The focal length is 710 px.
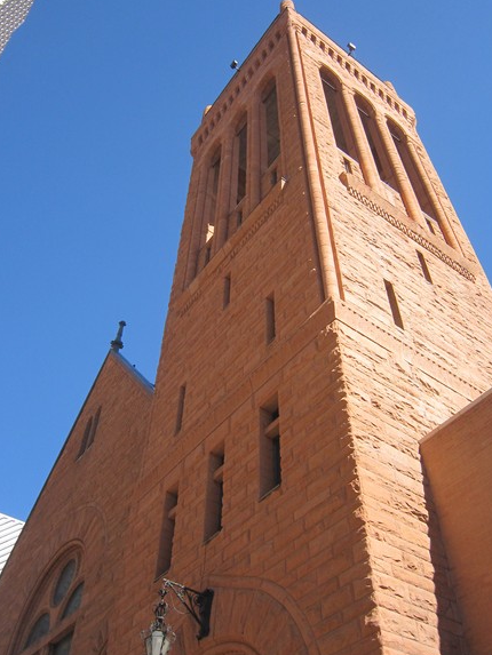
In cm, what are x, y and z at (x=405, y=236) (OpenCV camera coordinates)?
(309, -178, 1365)

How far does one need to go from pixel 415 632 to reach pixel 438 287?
304 inches

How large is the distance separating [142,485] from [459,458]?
6.09 meters

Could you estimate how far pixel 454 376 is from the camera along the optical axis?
11.0m

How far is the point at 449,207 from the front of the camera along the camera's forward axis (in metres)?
17.4

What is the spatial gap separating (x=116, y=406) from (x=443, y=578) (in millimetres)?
11861

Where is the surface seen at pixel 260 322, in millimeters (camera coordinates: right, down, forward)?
(230, -76, 11310)

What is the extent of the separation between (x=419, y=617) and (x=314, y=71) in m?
14.6

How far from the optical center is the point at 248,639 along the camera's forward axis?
769cm

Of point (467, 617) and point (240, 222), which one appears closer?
point (467, 617)

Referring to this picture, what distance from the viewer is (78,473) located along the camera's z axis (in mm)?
17852

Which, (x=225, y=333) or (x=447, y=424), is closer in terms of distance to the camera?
(x=447, y=424)

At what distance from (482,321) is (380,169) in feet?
17.6

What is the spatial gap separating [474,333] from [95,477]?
9.15 m

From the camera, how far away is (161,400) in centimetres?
1382

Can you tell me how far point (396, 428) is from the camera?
8662mm

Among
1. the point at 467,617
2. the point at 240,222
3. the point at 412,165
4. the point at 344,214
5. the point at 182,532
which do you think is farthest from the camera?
the point at 412,165

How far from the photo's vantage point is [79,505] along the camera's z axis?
16471 millimetres

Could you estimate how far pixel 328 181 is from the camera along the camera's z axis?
12622mm

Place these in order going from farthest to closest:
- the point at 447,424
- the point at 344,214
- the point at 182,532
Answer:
1. the point at 344,214
2. the point at 182,532
3. the point at 447,424

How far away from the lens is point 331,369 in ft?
28.5

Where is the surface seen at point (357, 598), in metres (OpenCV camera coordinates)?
(1.04, 2.51, 6.58)
